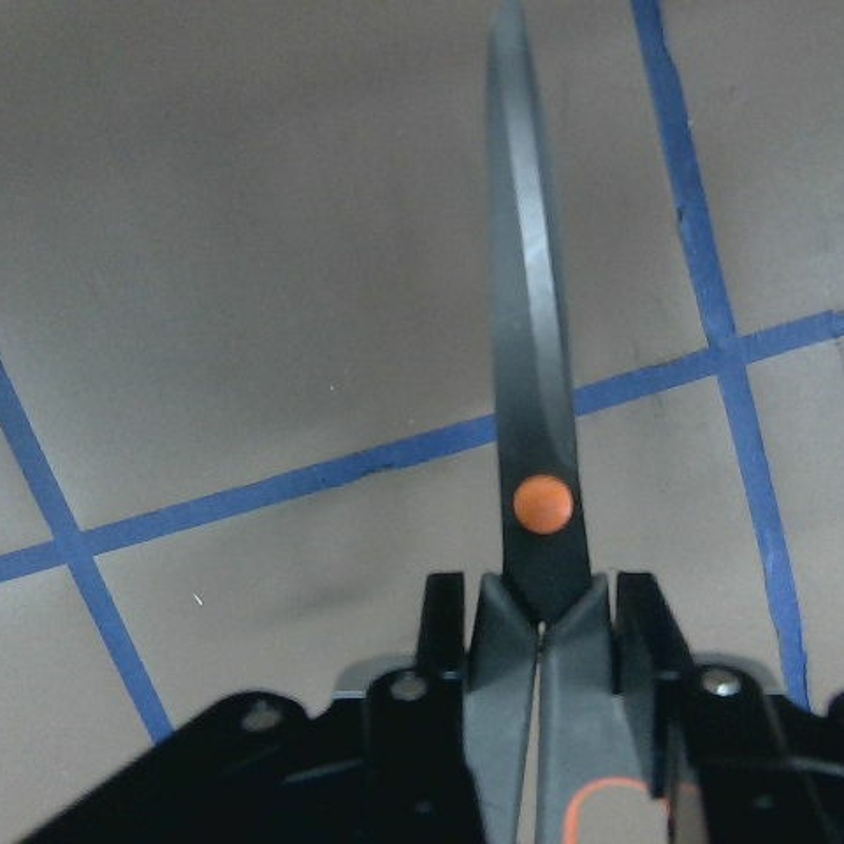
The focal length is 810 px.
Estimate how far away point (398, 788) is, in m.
0.09
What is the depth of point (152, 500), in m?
0.28
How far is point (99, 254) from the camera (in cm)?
26.6
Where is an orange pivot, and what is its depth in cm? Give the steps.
Location: (542, 503)
Endpoints: (512, 505), (574, 505)
Size in pixels = 574 - 512 = 62 px
Physical size ≈ 1.1 cm
Depth = focal length · physical size / size in pixels = 810 · 1.1 / 62 = 14.4 cm
